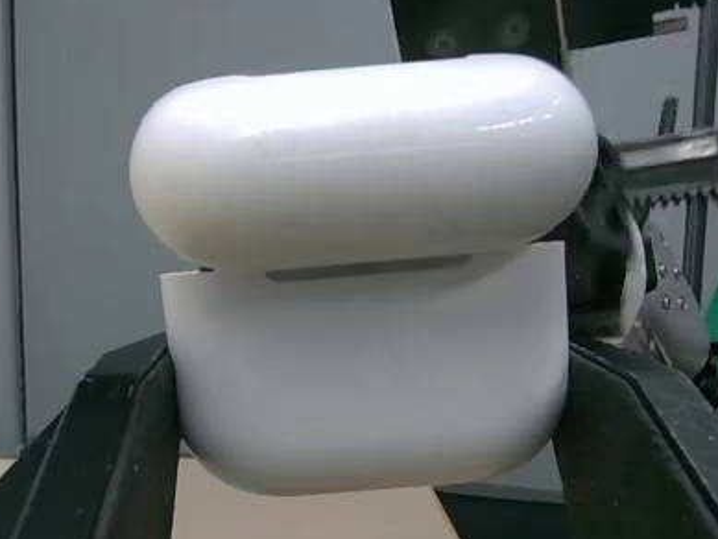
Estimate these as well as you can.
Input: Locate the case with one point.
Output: (360, 368)
